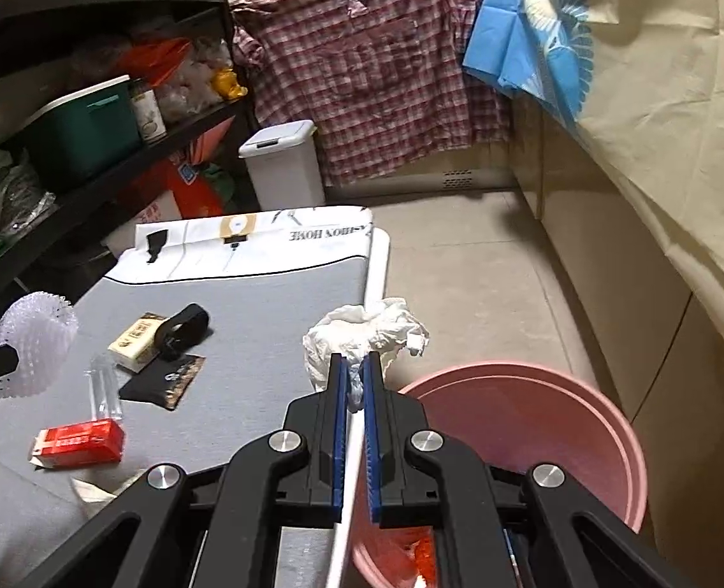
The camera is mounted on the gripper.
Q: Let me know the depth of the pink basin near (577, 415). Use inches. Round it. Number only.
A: 13
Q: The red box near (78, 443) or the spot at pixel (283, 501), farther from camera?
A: red box near (78, 443)
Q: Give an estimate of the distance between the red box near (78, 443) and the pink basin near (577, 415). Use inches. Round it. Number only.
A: 18
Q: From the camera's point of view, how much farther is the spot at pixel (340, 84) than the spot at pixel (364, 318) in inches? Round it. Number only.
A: 36
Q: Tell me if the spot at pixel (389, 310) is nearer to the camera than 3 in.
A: no
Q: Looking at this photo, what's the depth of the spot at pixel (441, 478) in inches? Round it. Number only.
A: 3
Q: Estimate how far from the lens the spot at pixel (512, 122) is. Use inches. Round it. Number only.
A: 40
